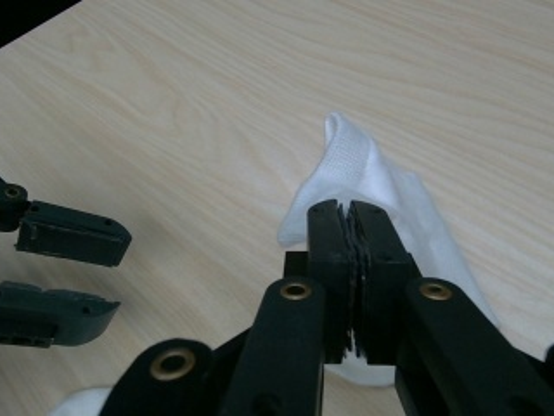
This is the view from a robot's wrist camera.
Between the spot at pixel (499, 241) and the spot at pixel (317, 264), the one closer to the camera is the spot at pixel (317, 264).
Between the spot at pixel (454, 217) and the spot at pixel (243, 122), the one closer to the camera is the spot at pixel (454, 217).
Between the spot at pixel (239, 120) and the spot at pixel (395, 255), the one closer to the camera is the spot at pixel (395, 255).
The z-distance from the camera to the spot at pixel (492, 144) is 0.208 m.
